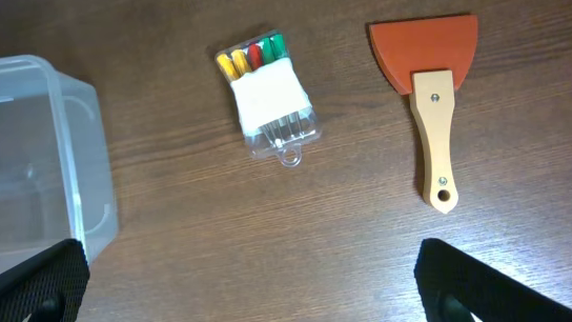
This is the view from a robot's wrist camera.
Q1. Robot, how far are your fingertips from the wooden handle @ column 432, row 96? Roughly is fine. Reply in plain English.
A1. The distance from the fingertips to the wooden handle is 28 cm.

Q2. Robot, how far are your fingertips from the wooden-handled orange scraper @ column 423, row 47? Roughly is fine. Reply in plain English.
A2. The distance from the fingertips to the wooden-handled orange scraper is 30 cm.

